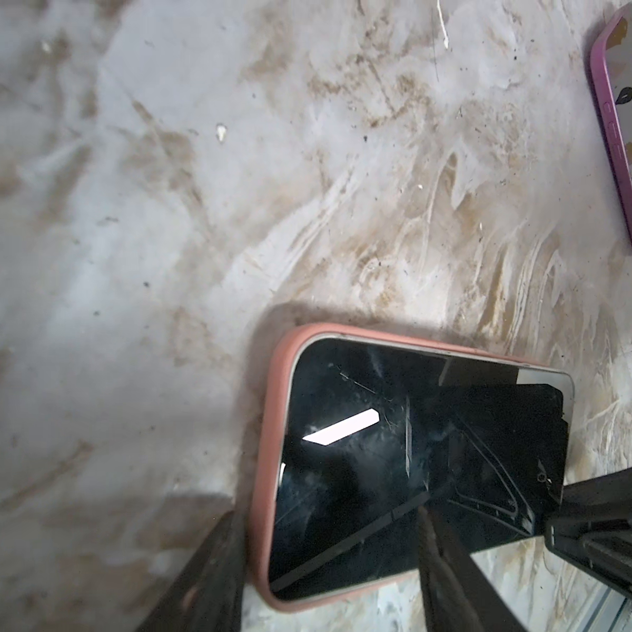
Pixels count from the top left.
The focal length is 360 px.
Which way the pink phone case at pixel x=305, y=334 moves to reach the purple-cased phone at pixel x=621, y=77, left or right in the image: right.
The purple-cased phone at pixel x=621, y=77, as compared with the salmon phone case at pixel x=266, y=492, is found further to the right in the image.
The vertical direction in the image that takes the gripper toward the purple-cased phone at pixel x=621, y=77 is up.
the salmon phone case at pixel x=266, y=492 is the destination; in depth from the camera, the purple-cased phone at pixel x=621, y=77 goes closer
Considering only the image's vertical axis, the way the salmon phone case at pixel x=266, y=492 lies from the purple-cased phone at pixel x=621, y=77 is down.
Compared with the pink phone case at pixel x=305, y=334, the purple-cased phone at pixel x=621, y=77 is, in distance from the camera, farther.
